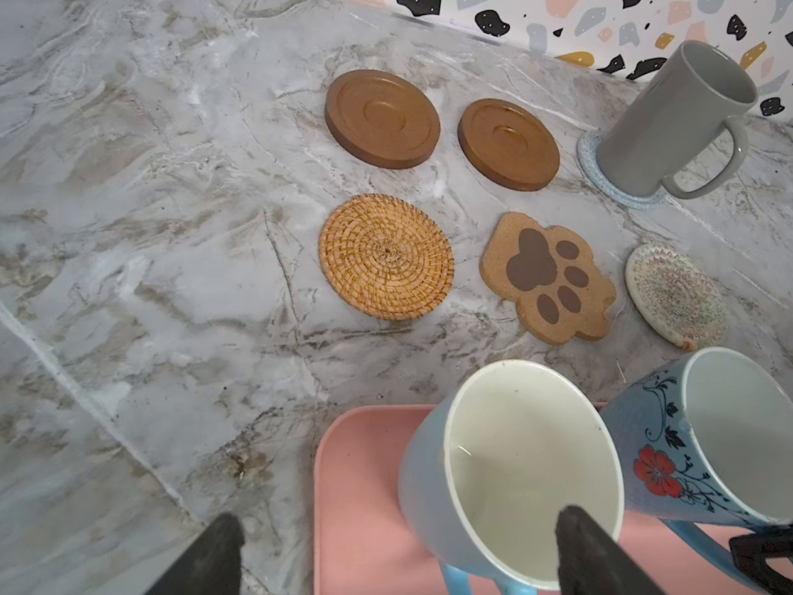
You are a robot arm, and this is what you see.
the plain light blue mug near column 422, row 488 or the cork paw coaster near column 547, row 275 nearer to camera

The plain light blue mug.

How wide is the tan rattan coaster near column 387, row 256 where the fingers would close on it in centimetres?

About 10.7 centimeters.

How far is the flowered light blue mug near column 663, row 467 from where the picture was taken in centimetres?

About 20.2 centimeters.

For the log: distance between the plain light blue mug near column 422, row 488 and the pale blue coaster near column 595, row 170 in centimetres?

About 38.7 centimeters.

